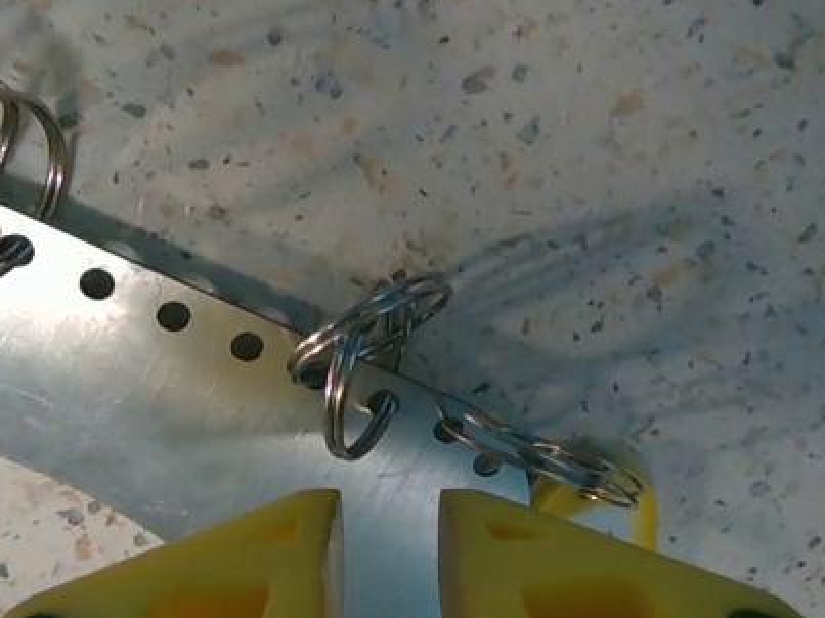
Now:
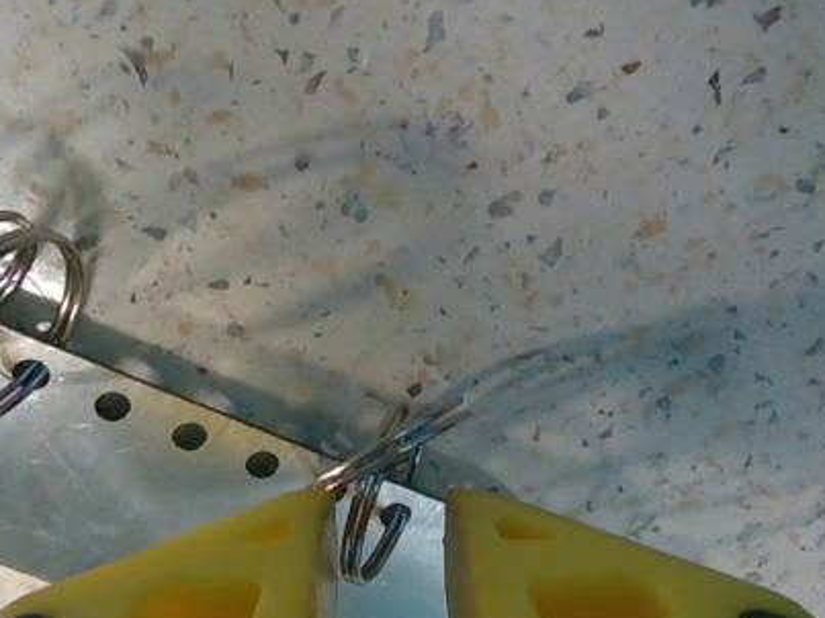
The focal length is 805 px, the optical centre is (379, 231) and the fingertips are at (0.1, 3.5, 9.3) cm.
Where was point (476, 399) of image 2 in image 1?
[463, 288]
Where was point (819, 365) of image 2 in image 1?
[813, 254]
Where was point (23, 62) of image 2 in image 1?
out of view
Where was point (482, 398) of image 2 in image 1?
[468, 286]
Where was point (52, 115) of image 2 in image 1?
out of view
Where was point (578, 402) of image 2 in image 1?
[566, 292]
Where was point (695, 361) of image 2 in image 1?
[683, 248]
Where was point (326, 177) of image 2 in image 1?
[299, 52]
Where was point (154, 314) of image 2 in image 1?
[137, 195]
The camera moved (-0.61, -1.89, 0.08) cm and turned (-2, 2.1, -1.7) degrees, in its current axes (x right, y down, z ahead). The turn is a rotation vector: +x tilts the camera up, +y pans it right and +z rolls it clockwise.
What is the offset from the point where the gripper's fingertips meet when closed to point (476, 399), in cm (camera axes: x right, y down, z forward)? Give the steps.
Match in image 1: (463, 288)
Lens distortion: small
Corrected for the turn = (463, 288) rotated by (2, -2.1, 1.7) degrees = (432, 262)
Parallax in y = 262 - 399 = -137 px
Pixels from centre = 262 - 231 = 31 px
Depth = (focal length * move down - pixels from centre * move ahead) / parallax = (805 * (-1.89) - 31 * 0.08) / (-137) = (-1521.45 - 2.48) / (-137) = -1523.93 / (-137) = 11.1 cm
Right of the camera = (x - centre x) * depth / focal length = (476 - 379) * 11.1 / 805 = 1.3 cm
Down from the camera = (y - centre y) * depth / focal length = (399 - 231) * 11.1 / 805 = 2.3 cm
From the fingertips = (right, down, depth) - fingertips = (1.3, 2.3, 11.1) - (0.1, 3.5, 9.3) = (1.2, -1.2, 1.8) cm
Between the fingers? no
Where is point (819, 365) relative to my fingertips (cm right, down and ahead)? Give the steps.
Match in image 1: (813, 254)
Lens distortion: small
Corrected for the turn = (813, 254) rotated by (2, -2.1, 1.7) degrees = (775, 238)
Parallax in y = 238 - 365 = -127 px
Pixels from centre = 238 - 231 = 7 px
Depth = (focal length * move down - pixels from centre * move ahead) / parallax = (805 * (-1.89) - 7 * 0.08) / (-127) = (-1521.45 - 0.56) / (-127) = -1522.01 / (-127) = 12.0 cm
Right of the camera = (x - centre x) * depth / focal length = (819 - 379) * 12.0 / 805 = 6.6 cm
Down from the camera = (y - centre y) * depth / focal length = (365 - 231) * 12.0 / 805 = 2.0 cm
From the fingertips = (right, down, depth) - fingertips = (6.6, 2.0, 12.0) - (0.1, 3.5, 9.3) = (6.5, -1.5, 2.7) cm
Between the fingers? no
